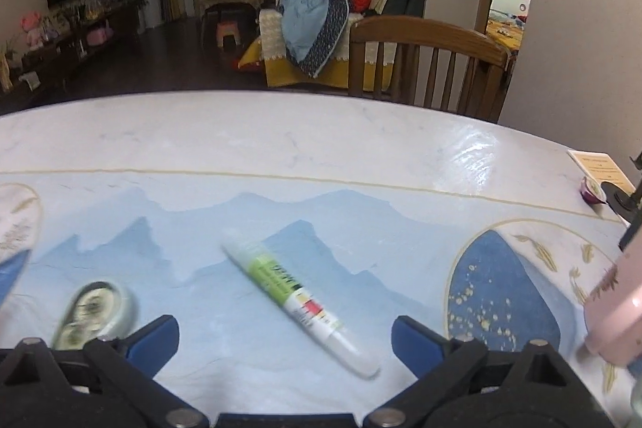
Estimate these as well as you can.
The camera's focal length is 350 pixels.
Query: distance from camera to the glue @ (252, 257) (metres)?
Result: Approx. 0.228 m
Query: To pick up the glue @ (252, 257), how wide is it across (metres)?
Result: Approx. 0.018 m
